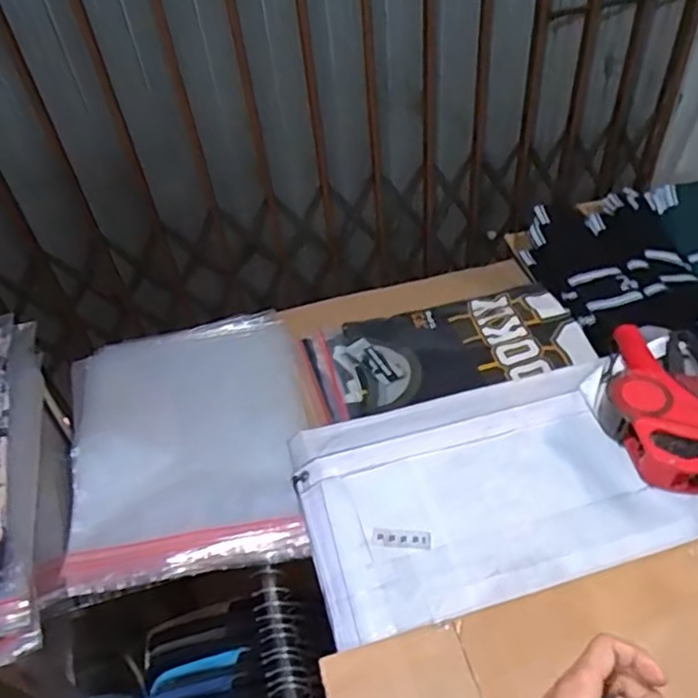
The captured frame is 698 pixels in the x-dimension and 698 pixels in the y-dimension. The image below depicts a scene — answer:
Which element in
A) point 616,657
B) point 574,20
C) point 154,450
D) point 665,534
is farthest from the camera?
point 574,20

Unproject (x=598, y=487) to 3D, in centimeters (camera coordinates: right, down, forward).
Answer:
(27.0, 15.0, 69.9)

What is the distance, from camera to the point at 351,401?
91.8 centimetres

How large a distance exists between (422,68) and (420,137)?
0.617ft

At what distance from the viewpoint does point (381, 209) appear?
6.465ft

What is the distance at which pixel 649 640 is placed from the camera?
0.560m

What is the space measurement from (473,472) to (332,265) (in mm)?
1365

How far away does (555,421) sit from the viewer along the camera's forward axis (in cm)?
76.1

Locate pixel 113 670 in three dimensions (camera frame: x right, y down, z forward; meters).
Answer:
(-0.337, 0.459, 0.923)

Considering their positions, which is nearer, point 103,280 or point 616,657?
point 616,657

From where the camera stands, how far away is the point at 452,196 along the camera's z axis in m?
2.008

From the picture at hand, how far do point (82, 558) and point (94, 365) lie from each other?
34.7 cm

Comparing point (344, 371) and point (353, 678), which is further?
point (344, 371)

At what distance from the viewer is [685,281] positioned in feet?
3.323

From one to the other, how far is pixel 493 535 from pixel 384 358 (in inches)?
13.94

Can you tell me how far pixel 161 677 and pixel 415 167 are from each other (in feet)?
4.931

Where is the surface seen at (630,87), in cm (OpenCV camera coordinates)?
(84.2, -78.3, 192.9)

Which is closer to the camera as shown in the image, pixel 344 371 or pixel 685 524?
pixel 685 524

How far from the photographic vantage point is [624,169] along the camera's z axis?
6.952 feet

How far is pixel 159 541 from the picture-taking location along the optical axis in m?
0.762

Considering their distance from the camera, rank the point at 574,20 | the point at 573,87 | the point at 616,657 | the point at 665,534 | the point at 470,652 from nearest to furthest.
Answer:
the point at 616,657 → the point at 470,652 → the point at 665,534 → the point at 574,20 → the point at 573,87

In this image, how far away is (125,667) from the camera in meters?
0.921

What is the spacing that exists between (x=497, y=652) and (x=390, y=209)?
1.580 meters
